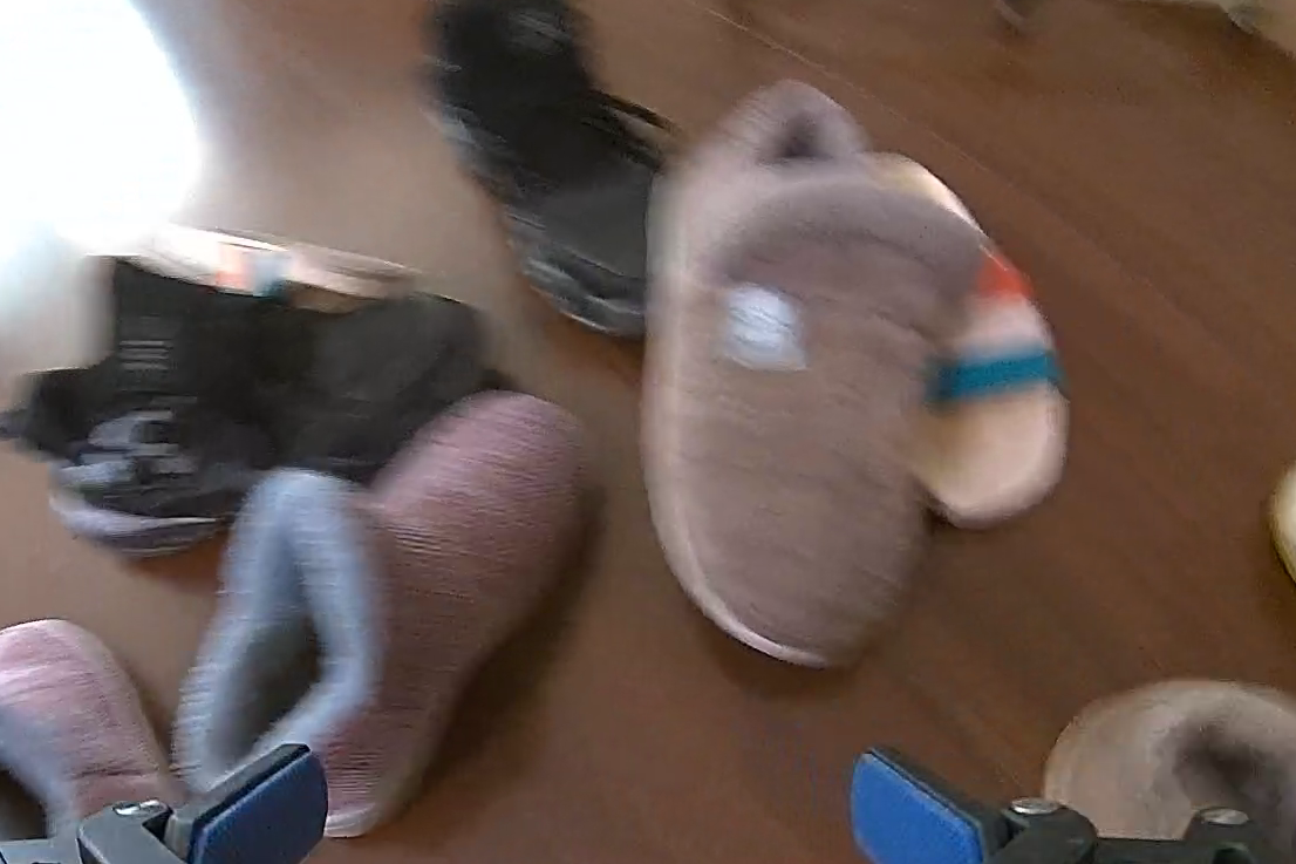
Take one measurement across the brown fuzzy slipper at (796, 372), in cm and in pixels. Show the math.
Actual span ≈ 11.8 cm
Edge pixels: (650, 340), (922, 401)
Apparent span = √((922 − 650)² + (401 − 340)²) = 279 px
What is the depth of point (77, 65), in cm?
83.2
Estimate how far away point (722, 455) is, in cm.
33.9
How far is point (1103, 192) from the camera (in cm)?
45.8
